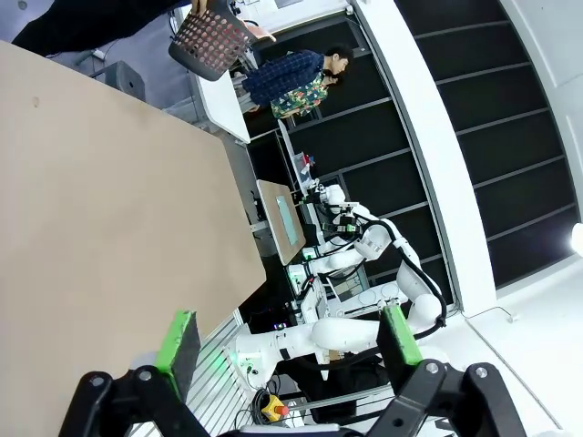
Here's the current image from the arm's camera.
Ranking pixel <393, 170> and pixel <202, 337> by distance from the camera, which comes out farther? pixel <393, 170>
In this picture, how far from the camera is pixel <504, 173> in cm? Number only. 385
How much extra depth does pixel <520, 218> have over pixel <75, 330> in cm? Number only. 351
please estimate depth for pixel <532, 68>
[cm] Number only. 355
